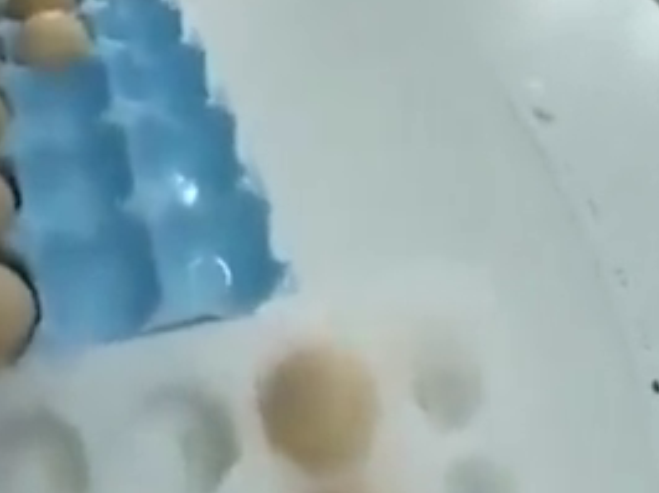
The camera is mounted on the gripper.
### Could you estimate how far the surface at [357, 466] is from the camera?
0.164m

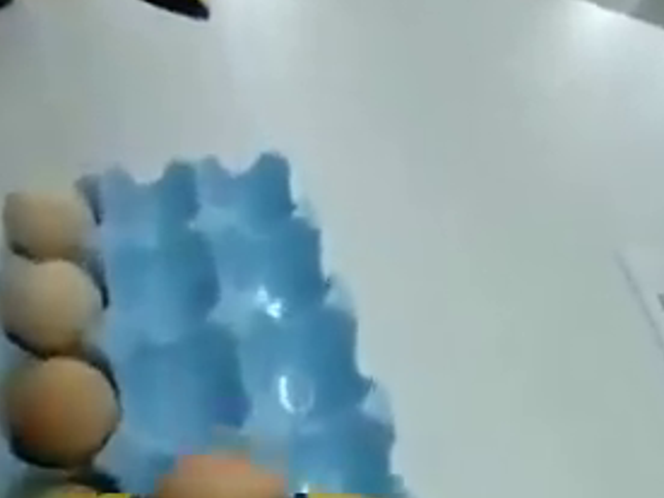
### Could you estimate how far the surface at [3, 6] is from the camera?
0.391m

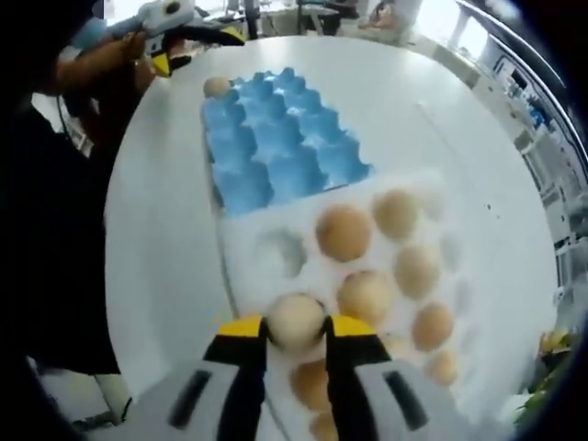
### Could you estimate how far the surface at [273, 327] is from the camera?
0.104m

